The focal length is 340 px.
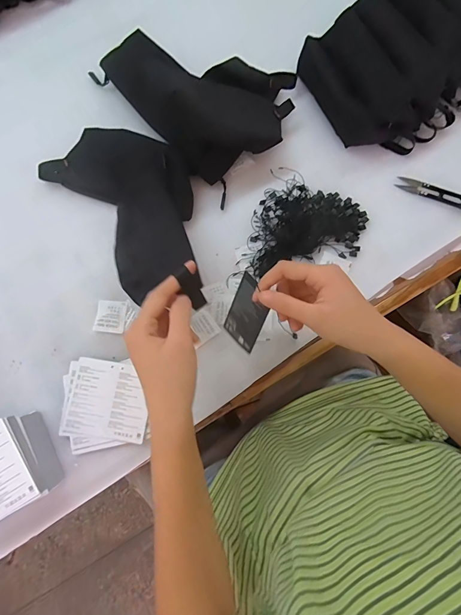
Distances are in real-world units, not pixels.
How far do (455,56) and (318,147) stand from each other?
21.2 centimetres

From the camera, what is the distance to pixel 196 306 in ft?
1.10

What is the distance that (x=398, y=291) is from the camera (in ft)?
1.54

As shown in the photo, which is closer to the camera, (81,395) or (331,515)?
(331,515)

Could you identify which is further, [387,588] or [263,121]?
[263,121]

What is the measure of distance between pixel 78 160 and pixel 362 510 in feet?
1.74

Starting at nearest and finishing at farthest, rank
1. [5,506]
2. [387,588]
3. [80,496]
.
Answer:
[387,588] < [5,506] < [80,496]

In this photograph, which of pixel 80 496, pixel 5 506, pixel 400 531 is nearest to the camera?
pixel 400 531

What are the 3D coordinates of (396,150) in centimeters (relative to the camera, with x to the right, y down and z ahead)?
(24.4, -23.1, 50.4)

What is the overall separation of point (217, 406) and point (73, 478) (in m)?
0.20

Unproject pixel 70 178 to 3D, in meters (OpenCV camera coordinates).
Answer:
(-0.227, -0.183, 0.485)

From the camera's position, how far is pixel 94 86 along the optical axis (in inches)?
20.42

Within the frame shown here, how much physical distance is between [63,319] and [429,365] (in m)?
0.43

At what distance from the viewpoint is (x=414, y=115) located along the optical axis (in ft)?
1.58

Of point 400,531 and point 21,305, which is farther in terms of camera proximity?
point 21,305

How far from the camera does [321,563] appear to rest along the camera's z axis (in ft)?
0.81

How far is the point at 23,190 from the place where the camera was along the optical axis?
48.9cm

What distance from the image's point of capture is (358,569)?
23.6 cm

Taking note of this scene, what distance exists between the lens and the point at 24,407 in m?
0.43

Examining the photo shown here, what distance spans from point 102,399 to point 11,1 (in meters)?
0.65

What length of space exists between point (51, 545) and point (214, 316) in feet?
3.77

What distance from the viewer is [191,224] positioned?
1.594ft

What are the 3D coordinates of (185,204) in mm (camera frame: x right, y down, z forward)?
(-61, -140, 465)
